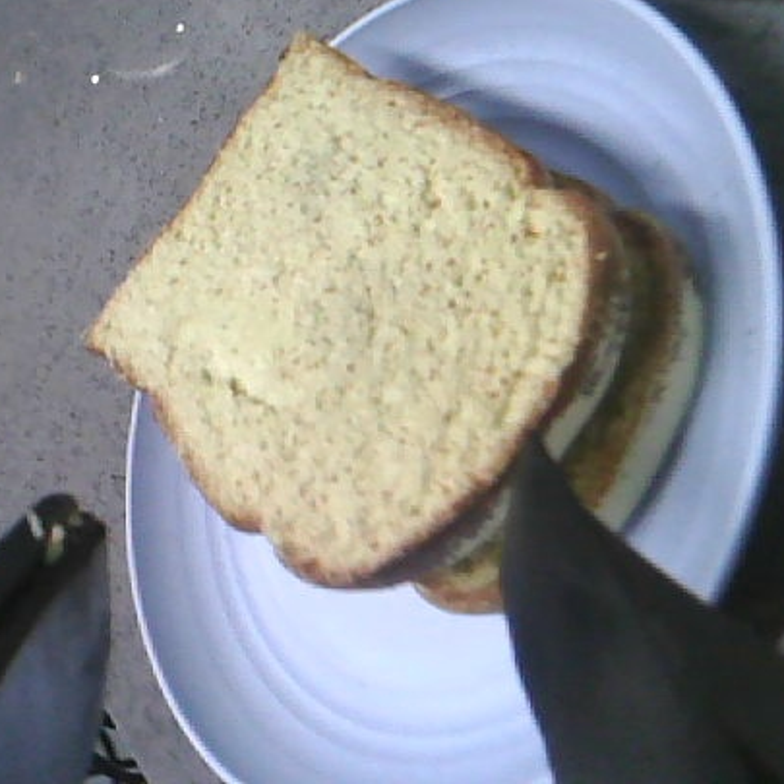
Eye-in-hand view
(1) How far above or below the gripper's pointing line is the plate at [291, 678] in the wrist camera image (centimetres)? Use a full sentence.
Solution: In the gripper's frame, the plate at [291, 678] sits relative to its pointing line, up or down, at 12.7 centimetres down.
(2) Still short of the plate at [291, 678] after the jaws advance 20 centimetres straight ahead?
Solution: No
